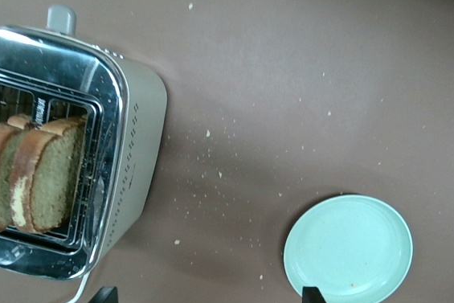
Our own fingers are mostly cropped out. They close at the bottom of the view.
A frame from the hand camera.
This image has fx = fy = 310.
Wrist camera up/down from the tool axis toward the toast slice at (48, 155)	up
planar TCP move to the toaster (millimeters; positive means right and down)	-157, -142
depth reading for the toast slice at (48, 155) (millimeters)	266
the toast slice at (48, 155) horizontal side vs hand	left
